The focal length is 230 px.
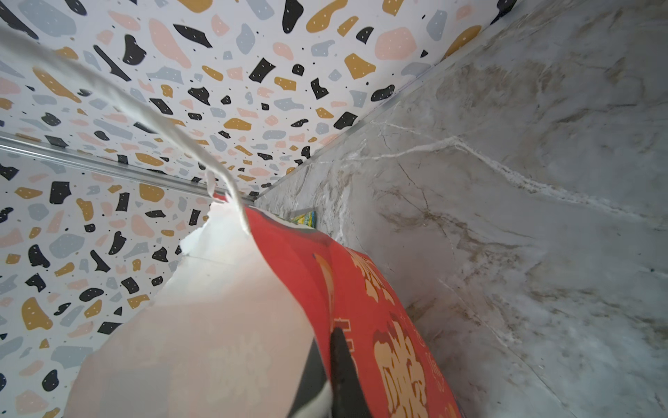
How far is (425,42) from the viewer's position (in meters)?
0.355

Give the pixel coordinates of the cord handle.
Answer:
(145, 108)

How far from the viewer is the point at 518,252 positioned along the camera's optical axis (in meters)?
0.239

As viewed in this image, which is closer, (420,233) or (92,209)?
(420,233)

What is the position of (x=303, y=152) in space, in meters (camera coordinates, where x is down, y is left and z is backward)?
(-0.137, 0.068, -0.621)

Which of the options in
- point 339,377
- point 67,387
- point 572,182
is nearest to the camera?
point 339,377

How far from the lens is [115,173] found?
0.658m

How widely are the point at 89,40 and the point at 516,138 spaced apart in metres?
0.602

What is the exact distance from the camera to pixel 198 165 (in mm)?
679

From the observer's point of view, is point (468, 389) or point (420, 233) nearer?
point (468, 389)

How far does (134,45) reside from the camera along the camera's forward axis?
0.360m

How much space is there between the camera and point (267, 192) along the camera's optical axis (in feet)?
2.678

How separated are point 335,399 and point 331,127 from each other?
1.692ft

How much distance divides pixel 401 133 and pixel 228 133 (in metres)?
0.395

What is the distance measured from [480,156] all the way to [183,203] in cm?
81.5

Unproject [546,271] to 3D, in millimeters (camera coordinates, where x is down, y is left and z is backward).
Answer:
(56, -205, -220)

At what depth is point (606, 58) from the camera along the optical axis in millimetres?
216

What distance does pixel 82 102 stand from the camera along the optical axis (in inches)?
18.22
